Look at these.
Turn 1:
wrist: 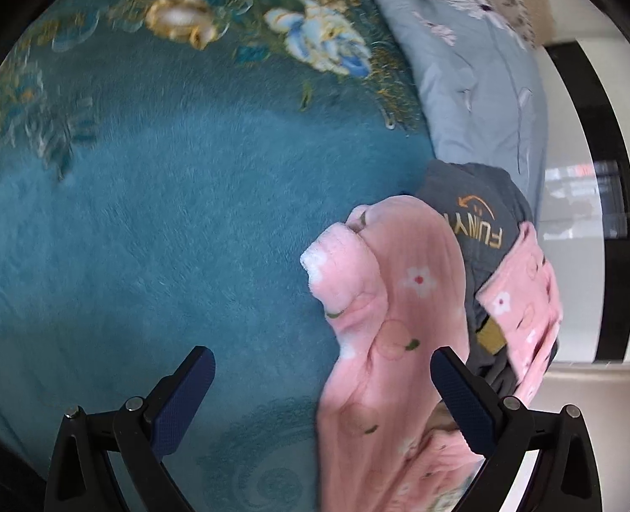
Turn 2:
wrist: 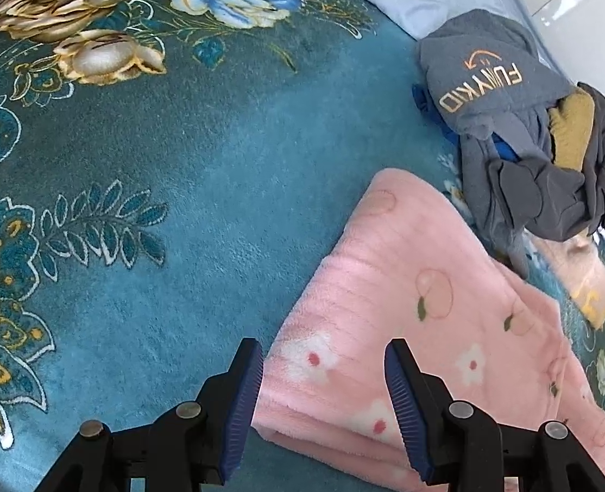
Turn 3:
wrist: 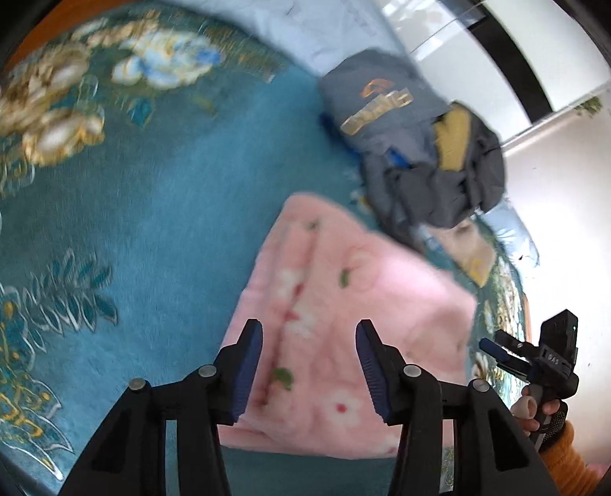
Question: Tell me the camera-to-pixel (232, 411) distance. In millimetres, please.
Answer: 58 millimetres

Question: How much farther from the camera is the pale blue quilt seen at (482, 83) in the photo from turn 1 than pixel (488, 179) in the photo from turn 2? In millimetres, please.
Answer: 80 millimetres

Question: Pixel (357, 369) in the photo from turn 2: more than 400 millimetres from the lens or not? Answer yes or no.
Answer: No

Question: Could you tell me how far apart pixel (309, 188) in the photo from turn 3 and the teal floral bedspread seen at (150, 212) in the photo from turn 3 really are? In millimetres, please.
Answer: 183 millimetres

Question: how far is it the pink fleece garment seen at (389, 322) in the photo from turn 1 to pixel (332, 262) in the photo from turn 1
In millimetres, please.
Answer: 96 millimetres

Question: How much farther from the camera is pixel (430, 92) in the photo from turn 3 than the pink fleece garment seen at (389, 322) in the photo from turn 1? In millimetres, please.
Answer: 108 millimetres

